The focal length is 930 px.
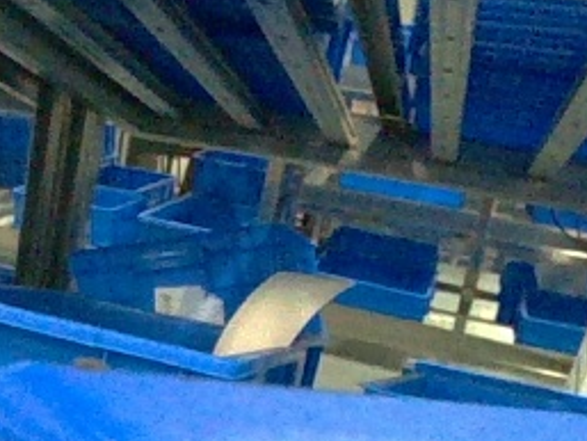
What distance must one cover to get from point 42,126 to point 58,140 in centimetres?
3.4

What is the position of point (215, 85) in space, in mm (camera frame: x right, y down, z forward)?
(-114, -191, 1349)

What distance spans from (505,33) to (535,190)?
56.4 centimetres

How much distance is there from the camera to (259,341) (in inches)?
45.08

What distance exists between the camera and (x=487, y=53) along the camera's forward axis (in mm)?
1085

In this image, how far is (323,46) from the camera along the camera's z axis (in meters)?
1.15

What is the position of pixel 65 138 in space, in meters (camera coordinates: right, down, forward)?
(-0.384, -0.138, 1.537)

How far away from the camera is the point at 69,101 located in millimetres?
1539

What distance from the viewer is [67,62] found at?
4.348 ft

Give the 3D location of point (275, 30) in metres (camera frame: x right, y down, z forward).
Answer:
(-0.022, -0.197, 1.007)

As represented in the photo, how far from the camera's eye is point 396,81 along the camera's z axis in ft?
4.10

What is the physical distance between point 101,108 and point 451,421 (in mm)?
1501

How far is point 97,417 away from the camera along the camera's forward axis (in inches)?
2.58

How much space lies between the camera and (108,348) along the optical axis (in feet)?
2.42

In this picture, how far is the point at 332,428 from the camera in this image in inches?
2.73
